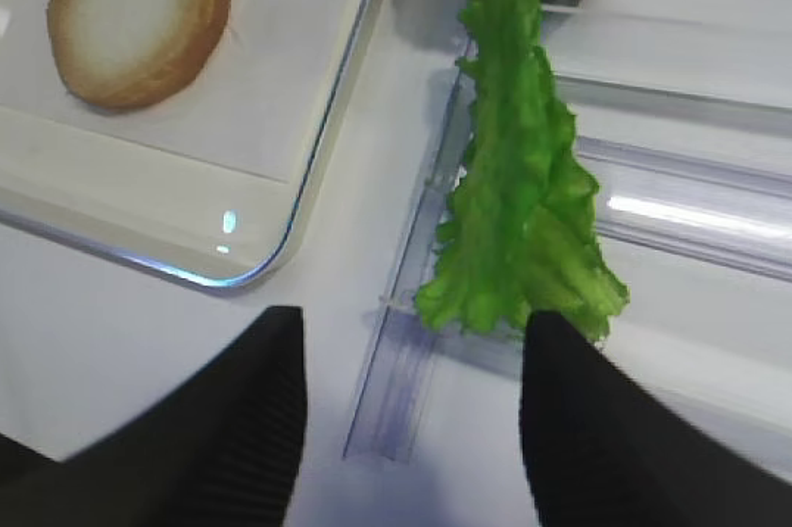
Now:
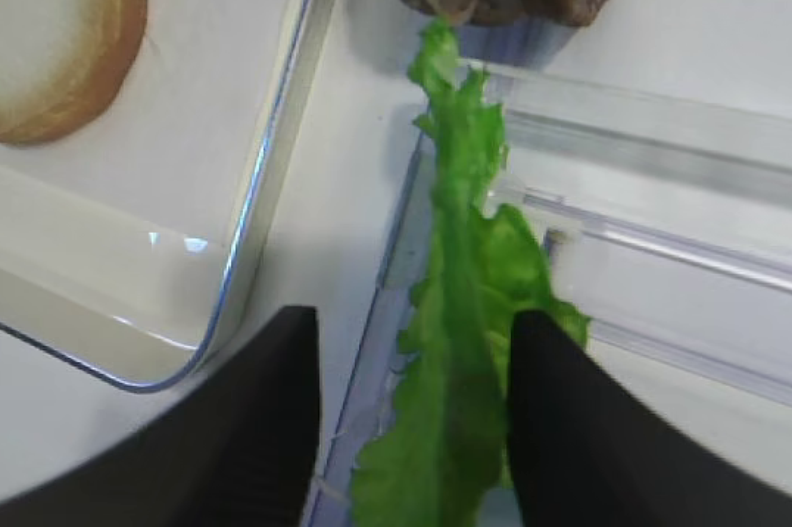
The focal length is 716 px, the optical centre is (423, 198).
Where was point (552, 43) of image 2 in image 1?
[552, 24]
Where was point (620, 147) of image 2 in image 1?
[606, 92]
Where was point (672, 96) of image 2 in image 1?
[644, 54]
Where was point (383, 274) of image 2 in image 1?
[421, 196]
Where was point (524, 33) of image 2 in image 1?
hidden
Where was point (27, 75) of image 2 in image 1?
[130, 52]
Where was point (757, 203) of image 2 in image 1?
[707, 126]
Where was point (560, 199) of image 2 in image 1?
hidden
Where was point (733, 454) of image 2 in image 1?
[696, 309]
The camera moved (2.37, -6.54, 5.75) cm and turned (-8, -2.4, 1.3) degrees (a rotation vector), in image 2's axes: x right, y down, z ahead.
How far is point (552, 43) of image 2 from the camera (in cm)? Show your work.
In image 1: (552, 24)
Lens distortion: small
With the camera's turn undone = (552, 24) rotated by (8, 2.4, -1.3) degrees = (585, -92)
Shift in y = -92 - 43 = -135 px
Pixels from centre = -92 - 198 = -290 px
Depth = (focal length * move down - pixels from centre * move ahead) / shift = (716 * (-6.54) - (-290) * 5.75) / (-135) = (-4682.64 - (-1667.5)) / (-135) = -3015.14 / (-135) = 22.3 cm
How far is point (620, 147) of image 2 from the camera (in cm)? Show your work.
In image 1: (606, 92)
Lens distortion: small
With the camera's turn undone = (606, 92) rotated by (8, 2.4, -1.3) degrees = (641, -20)
Shift in y = -20 - 147 = -167 px
Pixels from centre = -20 - 198 = -218 px
Depth = (focal length * move down - pixels from centre * move ahead) / shift = (716 * (-6.54) - (-218) * 5.75) / (-167) = (-4682.64 - (-1253.5)) / (-167) = -3429.14 / (-167) = 20.5 cm
